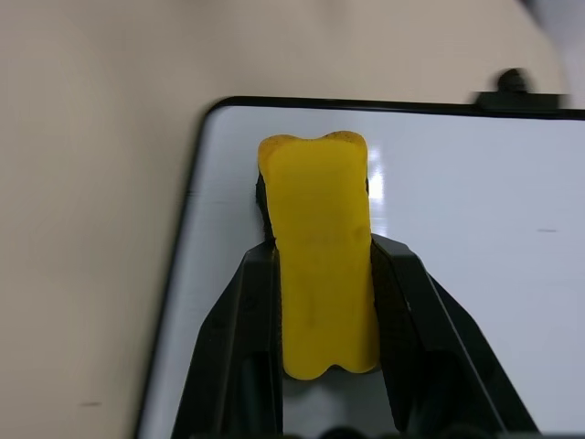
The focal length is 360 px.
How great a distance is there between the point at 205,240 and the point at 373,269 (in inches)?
1.96

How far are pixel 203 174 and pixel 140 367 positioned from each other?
5.9 cm

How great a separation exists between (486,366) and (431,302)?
0.045ft

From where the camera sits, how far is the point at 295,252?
8.9 cm

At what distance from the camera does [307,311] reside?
0.09 metres

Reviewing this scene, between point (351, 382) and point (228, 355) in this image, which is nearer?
point (228, 355)

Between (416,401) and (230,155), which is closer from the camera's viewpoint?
(416,401)

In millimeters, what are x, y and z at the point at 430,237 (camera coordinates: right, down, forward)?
(43, 5, 109)

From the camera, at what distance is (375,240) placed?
93mm

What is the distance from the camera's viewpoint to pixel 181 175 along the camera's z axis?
11.5 centimetres

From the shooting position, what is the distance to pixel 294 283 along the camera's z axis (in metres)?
0.09

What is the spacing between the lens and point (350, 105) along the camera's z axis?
0.411 ft

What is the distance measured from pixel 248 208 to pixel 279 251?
27mm

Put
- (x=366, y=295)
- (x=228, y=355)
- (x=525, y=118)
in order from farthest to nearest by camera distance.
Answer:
(x=525, y=118) > (x=366, y=295) > (x=228, y=355)

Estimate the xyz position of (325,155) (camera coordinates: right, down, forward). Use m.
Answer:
(0.010, -0.017, 0.097)

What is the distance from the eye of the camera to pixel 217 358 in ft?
0.20

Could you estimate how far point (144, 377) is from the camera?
0.312 feet

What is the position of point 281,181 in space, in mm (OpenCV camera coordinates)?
(-2, -10, 95)

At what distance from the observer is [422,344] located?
0.06 metres

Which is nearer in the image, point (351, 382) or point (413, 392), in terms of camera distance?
point (413, 392)

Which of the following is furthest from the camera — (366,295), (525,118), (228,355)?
(525,118)
